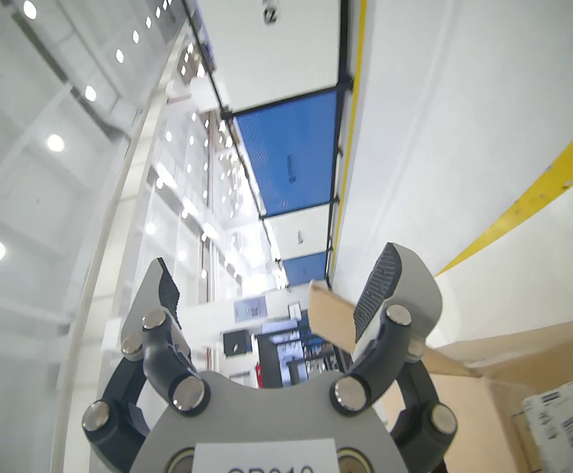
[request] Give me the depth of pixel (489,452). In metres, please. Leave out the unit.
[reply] 0.117
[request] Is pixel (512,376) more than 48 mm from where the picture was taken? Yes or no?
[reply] yes
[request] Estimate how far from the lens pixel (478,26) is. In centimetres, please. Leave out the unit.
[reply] 67.2
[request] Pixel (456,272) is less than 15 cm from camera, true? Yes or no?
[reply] no
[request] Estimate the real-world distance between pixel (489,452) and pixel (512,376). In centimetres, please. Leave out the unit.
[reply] 5.2
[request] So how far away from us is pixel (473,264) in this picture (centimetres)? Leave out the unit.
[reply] 30.2
